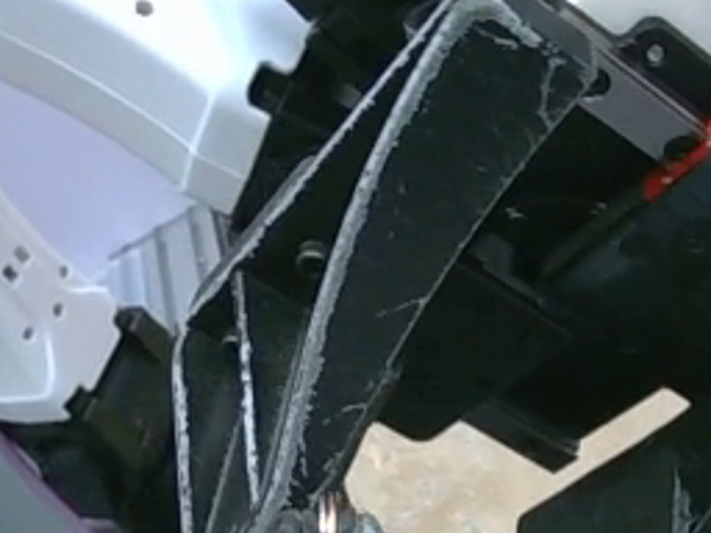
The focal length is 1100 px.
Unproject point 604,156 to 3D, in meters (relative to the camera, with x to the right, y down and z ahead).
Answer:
(0.041, -0.018, 0.186)

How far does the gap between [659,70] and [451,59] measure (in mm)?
41

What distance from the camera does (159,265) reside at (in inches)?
31.60

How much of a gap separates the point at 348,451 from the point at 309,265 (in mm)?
40

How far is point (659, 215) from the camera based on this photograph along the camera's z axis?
0.604 ft

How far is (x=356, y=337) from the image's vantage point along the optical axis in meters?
0.17

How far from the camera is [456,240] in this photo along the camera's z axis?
16.9cm

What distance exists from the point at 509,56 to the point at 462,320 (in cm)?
6.4

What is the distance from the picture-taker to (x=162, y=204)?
0.83m

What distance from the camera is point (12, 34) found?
1.004 ft

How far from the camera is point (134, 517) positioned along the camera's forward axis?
52.5cm

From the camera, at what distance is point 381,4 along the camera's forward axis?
25.4 centimetres

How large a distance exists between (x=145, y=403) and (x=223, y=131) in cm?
23.9

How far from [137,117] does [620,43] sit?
0.540 feet

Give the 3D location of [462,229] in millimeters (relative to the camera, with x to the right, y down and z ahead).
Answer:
(16, -5, 169)

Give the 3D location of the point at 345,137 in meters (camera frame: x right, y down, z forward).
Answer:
(-0.002, -0.021, 0.185)

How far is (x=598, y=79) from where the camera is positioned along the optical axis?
0.18 m

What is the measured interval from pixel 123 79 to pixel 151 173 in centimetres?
51.5
